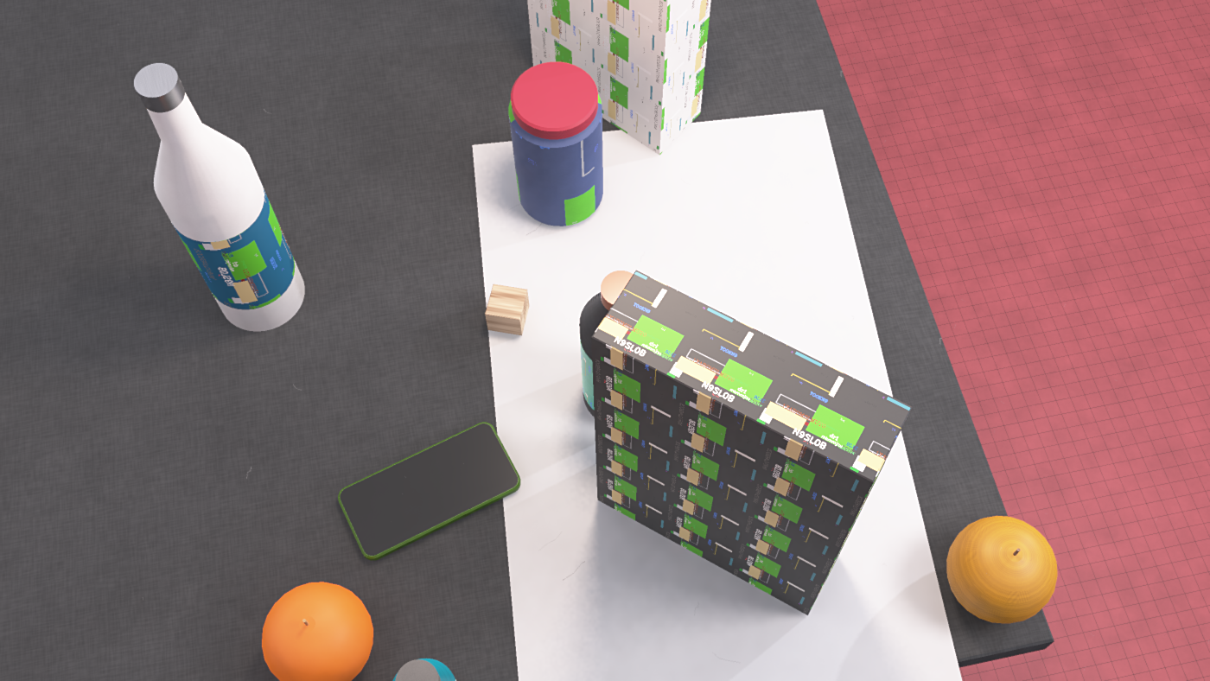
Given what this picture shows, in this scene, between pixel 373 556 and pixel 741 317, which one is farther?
pixel 741 317

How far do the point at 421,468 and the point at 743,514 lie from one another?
11.66 inches

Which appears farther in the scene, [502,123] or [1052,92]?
[1052,92]

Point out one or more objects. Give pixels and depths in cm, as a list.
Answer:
- jar (557, 143): 106.8 cm
- cube (507, 309): 110.9 cm

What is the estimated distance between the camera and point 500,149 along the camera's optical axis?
122.4cm

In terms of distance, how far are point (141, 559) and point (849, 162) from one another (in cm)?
72.1

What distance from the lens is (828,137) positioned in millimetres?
1228

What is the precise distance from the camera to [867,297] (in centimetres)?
114.7

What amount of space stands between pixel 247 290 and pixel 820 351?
493 mm

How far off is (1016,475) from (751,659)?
1.045 metres

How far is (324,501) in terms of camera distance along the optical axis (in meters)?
1.063

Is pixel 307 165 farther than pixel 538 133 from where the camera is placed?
Yes

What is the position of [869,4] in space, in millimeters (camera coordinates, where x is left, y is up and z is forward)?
(-482, 612, 2338)

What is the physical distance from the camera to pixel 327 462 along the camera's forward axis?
107.9 centimetres

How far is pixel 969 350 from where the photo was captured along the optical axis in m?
2.012

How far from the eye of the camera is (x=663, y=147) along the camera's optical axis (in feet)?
3.984

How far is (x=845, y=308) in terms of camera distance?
44.96 inches

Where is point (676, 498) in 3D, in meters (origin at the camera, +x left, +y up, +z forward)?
(-0.053, -0.118, 0.956)
